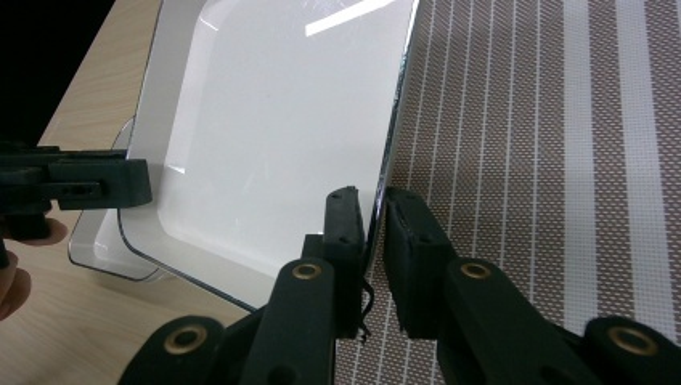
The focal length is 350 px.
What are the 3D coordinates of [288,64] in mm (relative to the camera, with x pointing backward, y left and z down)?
(-161, 24, -59)

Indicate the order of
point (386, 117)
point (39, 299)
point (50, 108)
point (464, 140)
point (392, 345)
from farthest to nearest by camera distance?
1. point (50, 108)
2. point (39, 299)
3. point (464, 140)
4. point (392, 345)
5. point (386, 117)

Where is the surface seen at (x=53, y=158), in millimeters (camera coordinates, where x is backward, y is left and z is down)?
(-182, 150, -18)

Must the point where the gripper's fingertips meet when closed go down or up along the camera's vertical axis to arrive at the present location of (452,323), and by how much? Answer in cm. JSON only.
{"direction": "down", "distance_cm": 1.9}

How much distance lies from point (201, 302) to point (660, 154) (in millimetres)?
268

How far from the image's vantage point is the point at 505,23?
0.688 feet

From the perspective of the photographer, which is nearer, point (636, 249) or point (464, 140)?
point (636, 249)

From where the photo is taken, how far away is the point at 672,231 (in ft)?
0.451

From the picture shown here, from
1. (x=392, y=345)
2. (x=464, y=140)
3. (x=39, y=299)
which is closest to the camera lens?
(x=392, y=345)

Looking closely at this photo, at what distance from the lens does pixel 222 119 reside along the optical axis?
6.96 inches

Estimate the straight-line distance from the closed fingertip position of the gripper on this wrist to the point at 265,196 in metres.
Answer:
0.060

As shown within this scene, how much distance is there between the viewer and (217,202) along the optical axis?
172 mm

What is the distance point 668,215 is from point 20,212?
0.285m

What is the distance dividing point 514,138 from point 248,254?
0.477 ft

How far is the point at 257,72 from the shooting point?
0.557ft

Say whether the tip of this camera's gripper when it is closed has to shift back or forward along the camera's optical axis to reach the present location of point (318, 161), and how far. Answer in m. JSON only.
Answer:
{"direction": "forward", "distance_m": 0.025}

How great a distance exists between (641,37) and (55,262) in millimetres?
504

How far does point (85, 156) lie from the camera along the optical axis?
188 millimetres

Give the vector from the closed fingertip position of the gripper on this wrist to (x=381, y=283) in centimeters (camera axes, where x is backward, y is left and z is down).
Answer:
(-7.3, -1.3, 4.2)

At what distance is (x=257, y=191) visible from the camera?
0.160m

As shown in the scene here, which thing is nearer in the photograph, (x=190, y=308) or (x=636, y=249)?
(x=636, y=249)

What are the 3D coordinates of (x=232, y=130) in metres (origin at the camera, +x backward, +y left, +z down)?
(-0.173, 0.053, -0.030)

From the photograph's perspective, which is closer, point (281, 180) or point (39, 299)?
point (281, 180)

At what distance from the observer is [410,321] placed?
0.249 ft

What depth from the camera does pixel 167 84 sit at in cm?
18.9

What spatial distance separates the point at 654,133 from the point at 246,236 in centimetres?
18.7

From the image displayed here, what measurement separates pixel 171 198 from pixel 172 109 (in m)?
0.049
